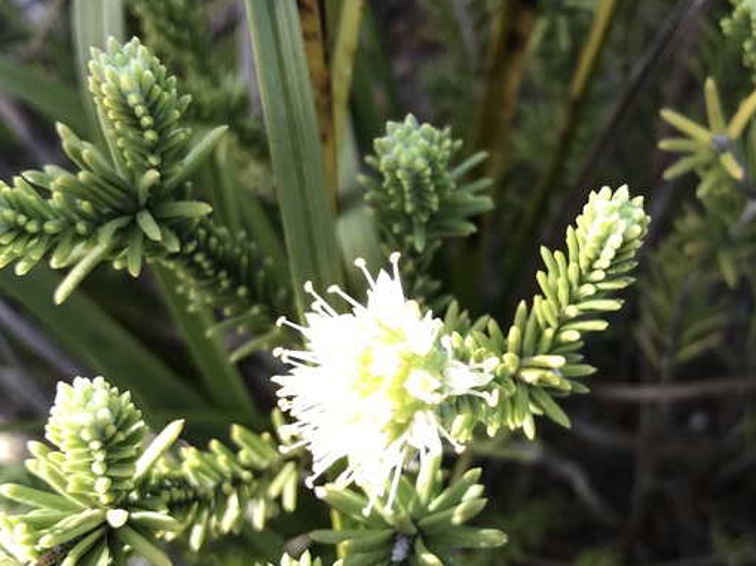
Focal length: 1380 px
How broad is the white flower at pixel column 373, row 385? Report lengths in cm.

2.8 cm

Tell me how far into the scene the white flower at pixel column 373, row 385 sits, measured from the camera. Report lengths in cm.

15.7 cm

